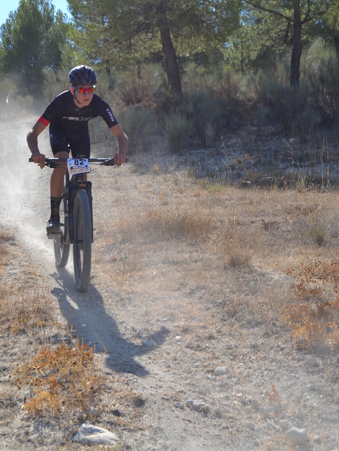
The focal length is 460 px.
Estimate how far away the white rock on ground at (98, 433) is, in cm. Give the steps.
Endpoints: (77, 432), (118, 442)
True size ≈ 21.5 cm
Size in pixels = √((118 − 77)² + (442 − 432)²) = 42 px
Distance from the camera = focal length × true size ÷ size in pixels = 460 × 21.5 ÷ 42 = 235.5 cm
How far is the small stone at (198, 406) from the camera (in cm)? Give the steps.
Endpoints: (187, 405), (207, 406)
True size ≈ 12.7 cm
Size in pixels = √((207 − 187)² + (406 − 405)²) = 20 px
Distance from the camera = focal length × true size ÷ size in pixels = 460 × 12.7 ÷ 20 = 292.1 cm
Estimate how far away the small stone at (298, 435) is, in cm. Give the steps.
Endpoints: (285, 435), (307, 435)
True size ≈ 11.8 cm
Size in pixels = 307 − 285 = 22 px
Distance from the camera = focal length × true size ÷ size in pixels = 460 × 11.8 ÷ 22 = 246.7 cm
